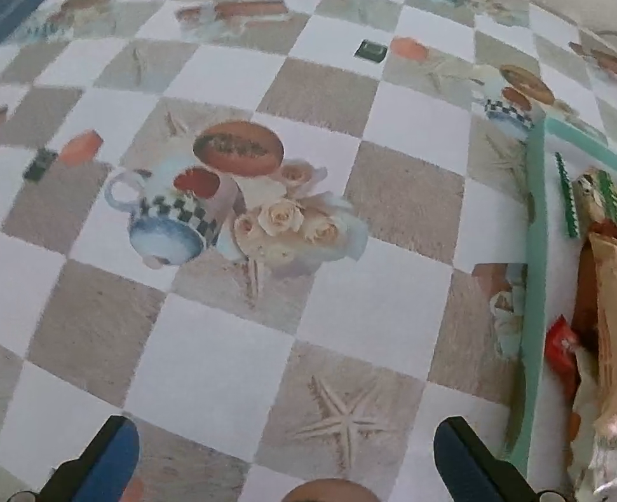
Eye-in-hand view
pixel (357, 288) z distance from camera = 190 millimeters
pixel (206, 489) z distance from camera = 147 millimeters
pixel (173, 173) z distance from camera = 211 millimeters
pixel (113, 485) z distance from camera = 78 millimeters
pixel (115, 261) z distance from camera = 188 millimeters
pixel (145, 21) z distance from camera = 276 millimeters
